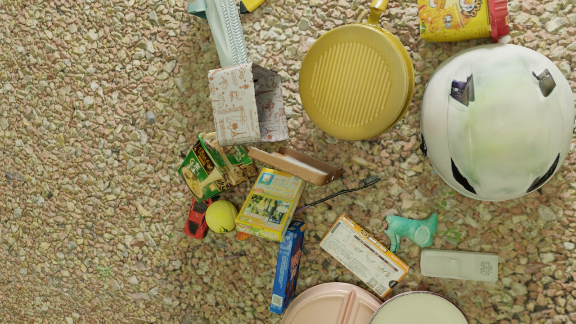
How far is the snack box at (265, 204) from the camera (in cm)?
75.9
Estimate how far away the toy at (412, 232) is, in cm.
73.9
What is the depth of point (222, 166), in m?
0.75
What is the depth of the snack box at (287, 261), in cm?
78.1
